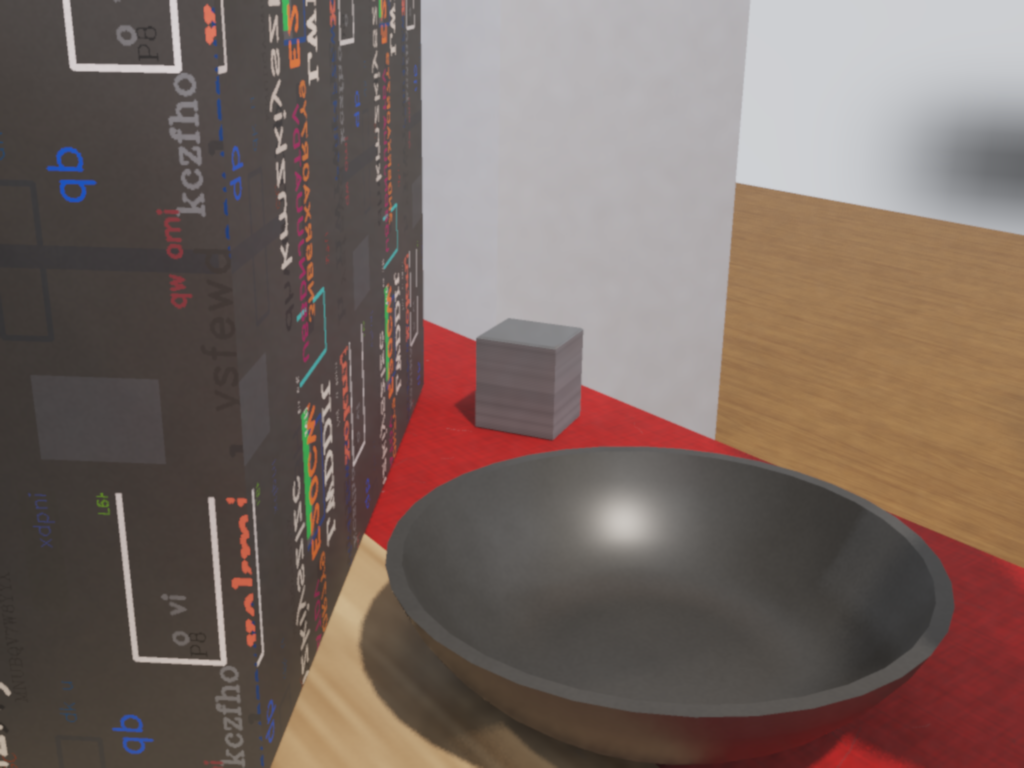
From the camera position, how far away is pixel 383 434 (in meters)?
0.29

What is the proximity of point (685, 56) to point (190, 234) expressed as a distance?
6.685 feet

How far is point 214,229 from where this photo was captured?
0.514 ft

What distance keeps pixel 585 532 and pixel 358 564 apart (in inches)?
2.07

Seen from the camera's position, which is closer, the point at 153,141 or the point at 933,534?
the point at 153,141

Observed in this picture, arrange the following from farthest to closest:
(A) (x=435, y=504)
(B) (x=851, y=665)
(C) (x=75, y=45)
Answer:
(A) (x=435, y=504) → (B) (x=851, y=665) → (C) (x=75, y=45)

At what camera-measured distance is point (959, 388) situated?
283.7 cm

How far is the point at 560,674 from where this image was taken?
0.21m

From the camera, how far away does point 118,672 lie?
181 millimetres

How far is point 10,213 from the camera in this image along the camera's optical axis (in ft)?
0.52

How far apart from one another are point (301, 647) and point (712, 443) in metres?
0.17

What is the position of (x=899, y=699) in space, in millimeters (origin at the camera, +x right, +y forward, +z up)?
(74, 217, -60)

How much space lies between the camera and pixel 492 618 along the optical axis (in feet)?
0.73

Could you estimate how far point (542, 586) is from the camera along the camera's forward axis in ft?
0.78

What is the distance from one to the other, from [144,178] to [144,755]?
0.311ft

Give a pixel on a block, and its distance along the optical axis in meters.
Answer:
(528, 378), 0.335 meters

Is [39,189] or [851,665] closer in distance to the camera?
[39,189]

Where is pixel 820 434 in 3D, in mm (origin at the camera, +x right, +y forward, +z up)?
(684, 2525, -112)
